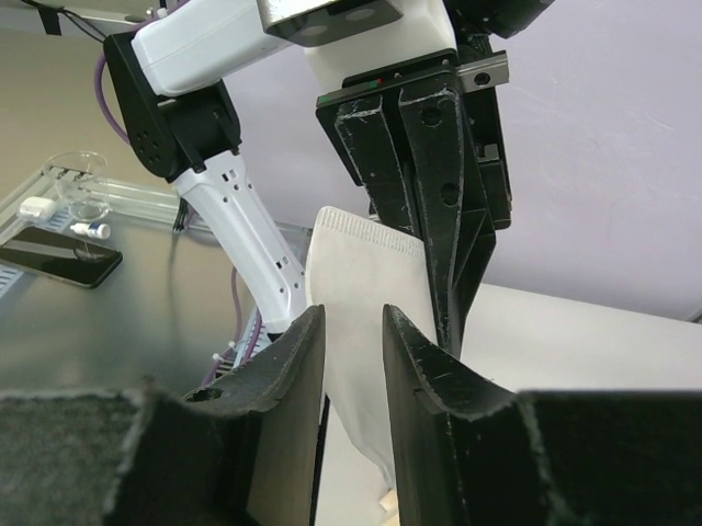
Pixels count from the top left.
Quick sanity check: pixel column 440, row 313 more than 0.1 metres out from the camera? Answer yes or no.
Yes.
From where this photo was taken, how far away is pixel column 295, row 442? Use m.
0.078
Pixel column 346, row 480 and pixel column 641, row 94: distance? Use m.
0.641
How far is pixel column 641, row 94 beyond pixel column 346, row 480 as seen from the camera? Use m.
0.080
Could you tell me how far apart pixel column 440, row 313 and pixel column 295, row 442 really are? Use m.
0.121
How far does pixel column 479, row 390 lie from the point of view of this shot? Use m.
0.076
